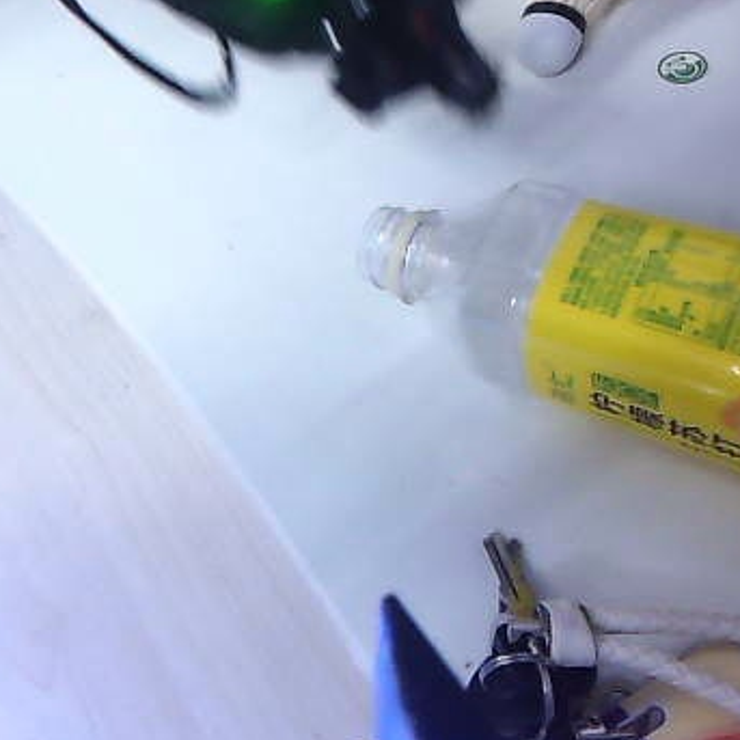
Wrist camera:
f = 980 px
Camera view: the bottle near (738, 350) left or right of the gripper?

right

What forward advance puts the fingertips level with the bottle? In mm, please. Just the number.

140

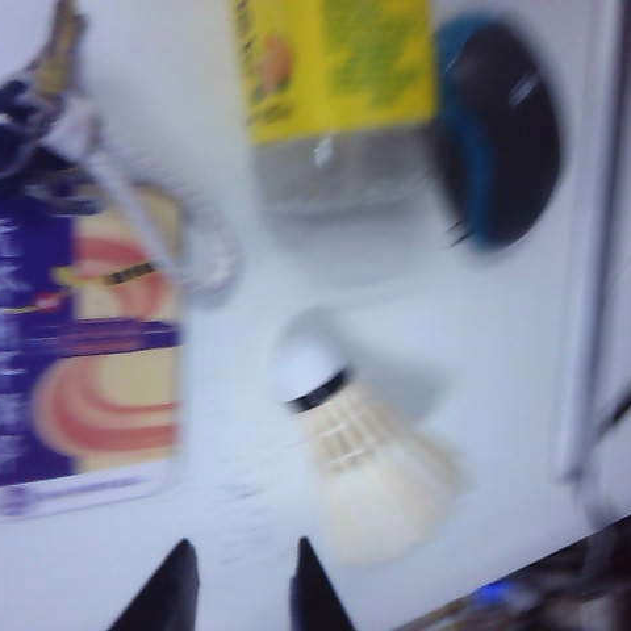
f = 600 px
Camera view: the mouse left or right of the gripper?

right

What forward advance puts the fingertips level with the bottle? In mm, please. Just the number.

123

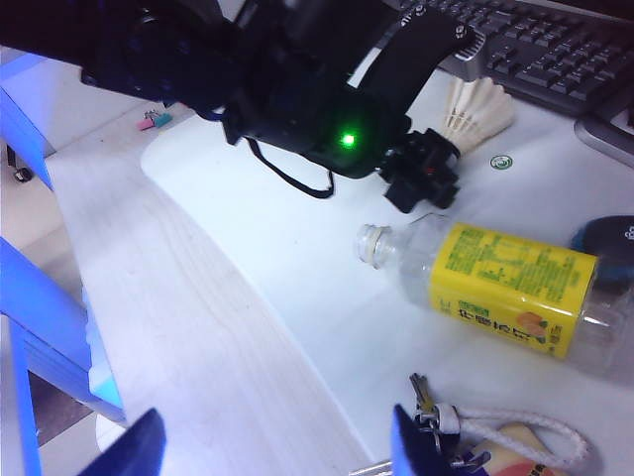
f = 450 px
Camera view: the bottle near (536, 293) left or right of the gripper?

right

What forward advance puts the fingertips level with the bottle? In mm, please. Just the number.

141

